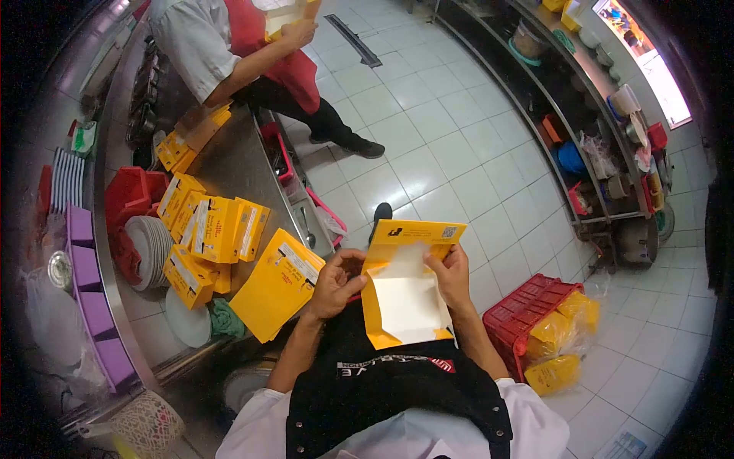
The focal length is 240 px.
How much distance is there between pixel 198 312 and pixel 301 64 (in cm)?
94.7

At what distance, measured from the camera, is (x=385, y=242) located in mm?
350

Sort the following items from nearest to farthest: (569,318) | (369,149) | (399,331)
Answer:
(399,331) < (569,318) < (369,149)

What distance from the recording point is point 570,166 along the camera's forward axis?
1214 millimetres

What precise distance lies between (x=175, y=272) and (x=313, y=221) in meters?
0.625

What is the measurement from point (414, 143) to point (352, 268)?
1.277 metres

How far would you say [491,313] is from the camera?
1347 millimetres

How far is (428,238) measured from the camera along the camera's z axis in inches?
14.21

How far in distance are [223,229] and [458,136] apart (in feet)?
5.096

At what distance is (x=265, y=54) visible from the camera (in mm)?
419

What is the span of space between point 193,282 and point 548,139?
2212 mm

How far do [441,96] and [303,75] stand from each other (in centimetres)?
120.1

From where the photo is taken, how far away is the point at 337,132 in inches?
57.24

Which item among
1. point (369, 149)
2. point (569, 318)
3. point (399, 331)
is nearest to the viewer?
point (399, 331)

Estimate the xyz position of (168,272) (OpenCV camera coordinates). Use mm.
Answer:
(-551, 107, 475)

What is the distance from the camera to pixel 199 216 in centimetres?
47.6

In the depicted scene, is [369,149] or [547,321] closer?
[547,321]

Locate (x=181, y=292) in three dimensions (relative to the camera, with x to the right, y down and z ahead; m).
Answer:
(-0.496, 0.156, 0.471)

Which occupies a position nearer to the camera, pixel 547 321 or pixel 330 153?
pixel 547 321

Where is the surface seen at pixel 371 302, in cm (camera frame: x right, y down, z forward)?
(0.7, 11.2, 37.2)

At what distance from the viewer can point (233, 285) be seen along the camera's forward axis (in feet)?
2.033

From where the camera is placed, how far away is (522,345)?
3.021ft
